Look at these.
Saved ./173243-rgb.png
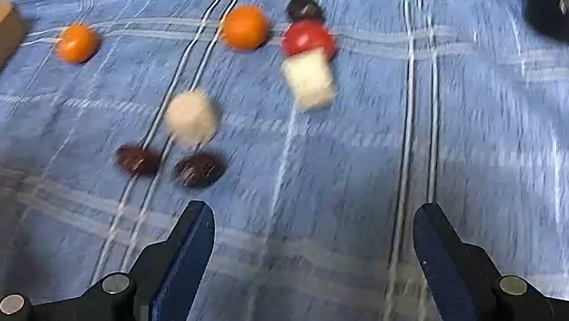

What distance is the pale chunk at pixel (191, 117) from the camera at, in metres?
Around 0.201 metres
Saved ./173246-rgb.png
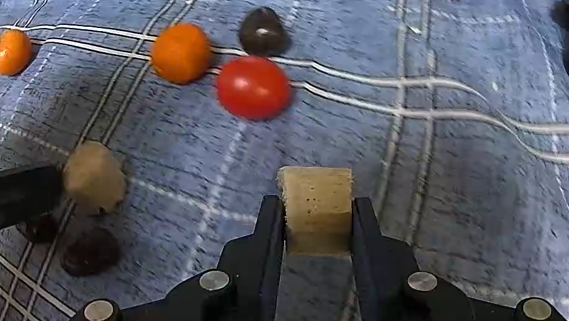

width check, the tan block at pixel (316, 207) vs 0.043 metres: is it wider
No
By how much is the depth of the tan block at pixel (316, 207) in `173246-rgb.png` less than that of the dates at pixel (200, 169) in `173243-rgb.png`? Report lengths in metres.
0.078 metres
